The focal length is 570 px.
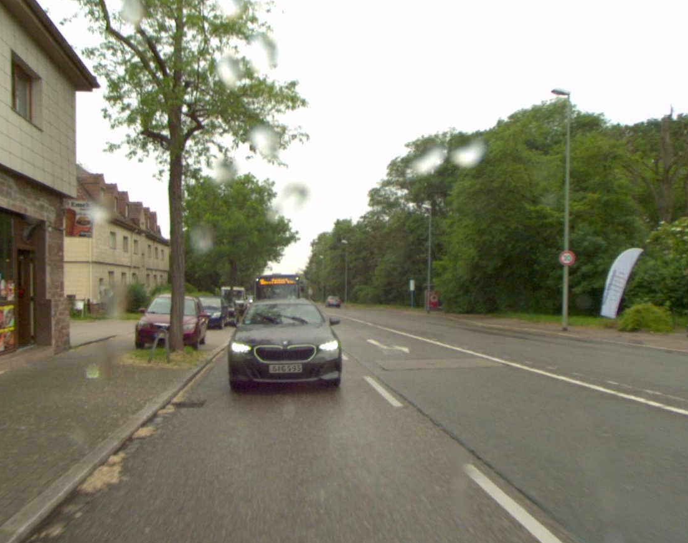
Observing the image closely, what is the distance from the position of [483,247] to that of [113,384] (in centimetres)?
3090

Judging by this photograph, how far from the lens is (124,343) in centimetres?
1681

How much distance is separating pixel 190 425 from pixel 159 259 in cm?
4879

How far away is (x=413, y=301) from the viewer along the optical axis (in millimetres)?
67521

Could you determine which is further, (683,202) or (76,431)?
(683,202)

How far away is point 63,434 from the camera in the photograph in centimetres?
612

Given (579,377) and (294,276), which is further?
(294,276)

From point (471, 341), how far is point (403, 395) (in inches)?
407

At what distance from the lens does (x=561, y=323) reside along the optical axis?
3065 cm

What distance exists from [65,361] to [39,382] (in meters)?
2.83

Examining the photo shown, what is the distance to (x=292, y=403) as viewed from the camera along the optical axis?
861 cm

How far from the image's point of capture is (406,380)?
10.7 meters

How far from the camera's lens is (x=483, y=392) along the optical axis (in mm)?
9466

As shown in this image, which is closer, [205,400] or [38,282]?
[205,400]

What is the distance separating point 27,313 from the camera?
1176 cm

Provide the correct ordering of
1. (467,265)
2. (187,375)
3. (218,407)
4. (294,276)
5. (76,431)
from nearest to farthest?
(76,431) < (218,407) < (187,375) < (294,276) < (467,265)

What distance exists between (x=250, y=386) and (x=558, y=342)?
1442cm

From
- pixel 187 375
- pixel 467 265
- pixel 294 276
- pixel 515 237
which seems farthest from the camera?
pixel 467 265

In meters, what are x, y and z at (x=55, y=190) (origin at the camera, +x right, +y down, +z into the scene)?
(-6.45, -1.79, 11.98)

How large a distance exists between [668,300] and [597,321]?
10.4 feet

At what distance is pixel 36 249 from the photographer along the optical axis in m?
11.8

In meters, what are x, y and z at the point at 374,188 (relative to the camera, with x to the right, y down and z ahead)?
(3.28, -10.63, 75.42)

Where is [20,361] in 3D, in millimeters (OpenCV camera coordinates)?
(-6402, 1753, 10344)
